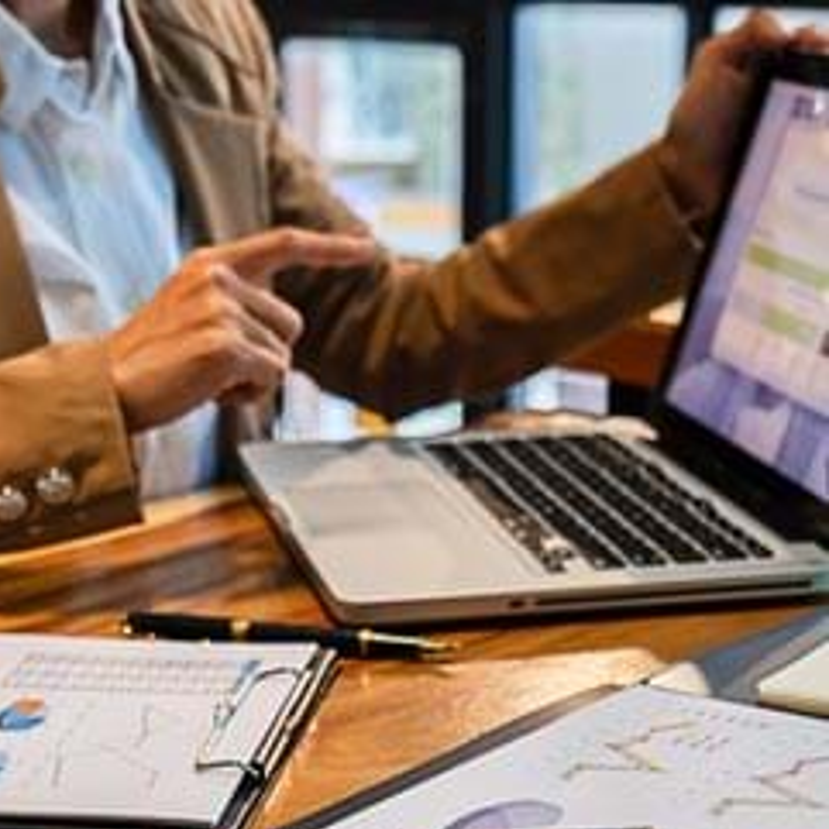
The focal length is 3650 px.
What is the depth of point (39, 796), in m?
1.270
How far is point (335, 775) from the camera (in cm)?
128.6
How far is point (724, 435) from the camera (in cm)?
161.3
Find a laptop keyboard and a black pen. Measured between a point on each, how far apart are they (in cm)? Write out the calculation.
Laptop keyboard: at (593, 503), depth ≈ 157.4 cm
Black pen: at (266, 631), depth ≈ 143.7 cm
Offset in the image plane ≈ 16.1 cm
Depth offset = 157.4 - 143.7 = 13.7 cm
Total distance = √(offset in the image plane² + depth offset²) = √(16.1² + 13.7²) = 21.1 cm
